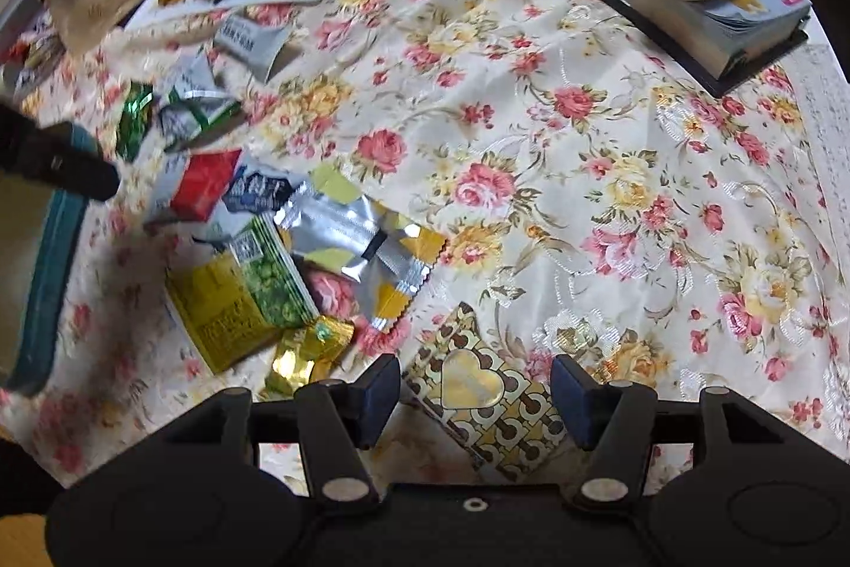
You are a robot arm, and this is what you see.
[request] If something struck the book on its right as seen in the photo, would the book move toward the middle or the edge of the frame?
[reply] the middle
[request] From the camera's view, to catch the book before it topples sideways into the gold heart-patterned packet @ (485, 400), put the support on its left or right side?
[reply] left
